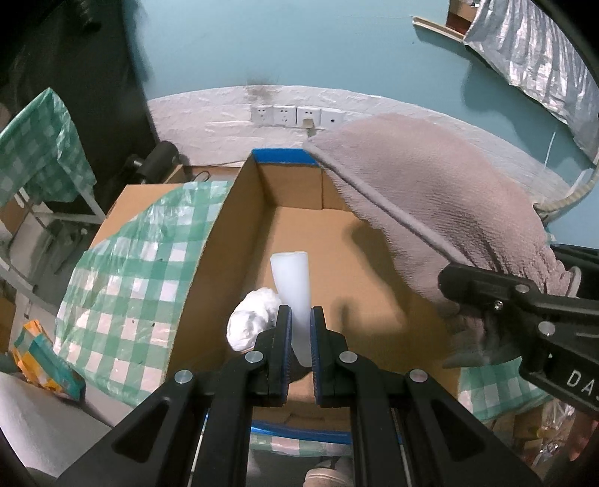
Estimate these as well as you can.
range to pixel (333, 67) - 54.2 centimetres
range the grey mitt at (431, 195) to pixel (447, 259) - 3.4 centimetres
which farther the grey mitt at (431, 195) or pixel (168, 238) - pixel (168, 238)
